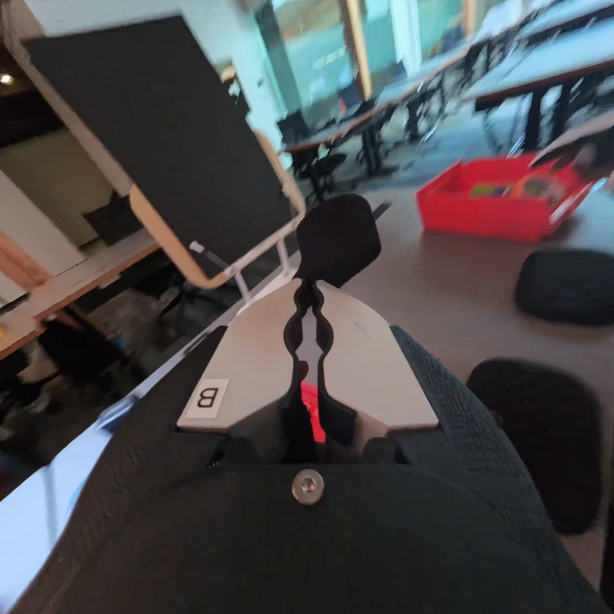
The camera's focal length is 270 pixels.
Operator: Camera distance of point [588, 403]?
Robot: 0.30 m
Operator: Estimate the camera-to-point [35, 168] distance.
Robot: 4.88 m
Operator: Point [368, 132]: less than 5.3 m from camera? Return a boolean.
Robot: True
